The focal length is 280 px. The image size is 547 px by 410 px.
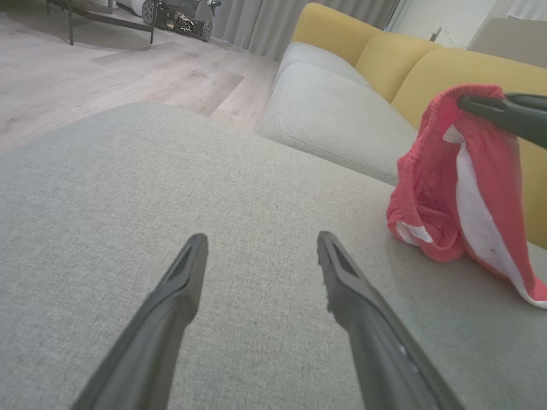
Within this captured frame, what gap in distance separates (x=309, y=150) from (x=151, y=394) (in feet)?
1.961

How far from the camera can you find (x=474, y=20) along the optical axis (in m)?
1.600

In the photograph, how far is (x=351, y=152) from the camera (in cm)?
63.5

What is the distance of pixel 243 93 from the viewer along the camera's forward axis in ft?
6.223

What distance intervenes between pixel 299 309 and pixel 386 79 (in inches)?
71.71

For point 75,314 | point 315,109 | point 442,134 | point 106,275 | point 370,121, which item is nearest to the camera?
point 75,314

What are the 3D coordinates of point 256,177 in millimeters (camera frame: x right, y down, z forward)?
(-20, -31, 324)

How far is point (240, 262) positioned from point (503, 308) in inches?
10.96

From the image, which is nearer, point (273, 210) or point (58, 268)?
point (58, 268)

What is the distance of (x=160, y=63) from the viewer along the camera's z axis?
1.791m

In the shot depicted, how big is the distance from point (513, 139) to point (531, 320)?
0.207 metres

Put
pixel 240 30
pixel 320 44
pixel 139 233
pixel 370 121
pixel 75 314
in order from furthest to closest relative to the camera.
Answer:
1. pixel 240 30
2. pixel 320 44
3. pixel 370 121
4. pixel 139 233
5. pixel 75 314

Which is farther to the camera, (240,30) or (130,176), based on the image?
(240,30)

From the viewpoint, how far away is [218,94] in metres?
1.707

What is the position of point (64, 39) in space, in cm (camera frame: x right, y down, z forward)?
(-122.0, -97.6, 156.3)

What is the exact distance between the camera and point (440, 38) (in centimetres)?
193.3

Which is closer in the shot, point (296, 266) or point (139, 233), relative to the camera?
point (139, 233)

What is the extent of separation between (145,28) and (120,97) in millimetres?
1160

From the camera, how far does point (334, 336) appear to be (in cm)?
19.6

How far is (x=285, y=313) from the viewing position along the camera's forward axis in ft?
0.648

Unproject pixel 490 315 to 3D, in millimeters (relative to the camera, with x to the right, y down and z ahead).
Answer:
(211, 108, 268)

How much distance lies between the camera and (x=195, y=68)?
1990mm

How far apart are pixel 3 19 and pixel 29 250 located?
2.244 metres
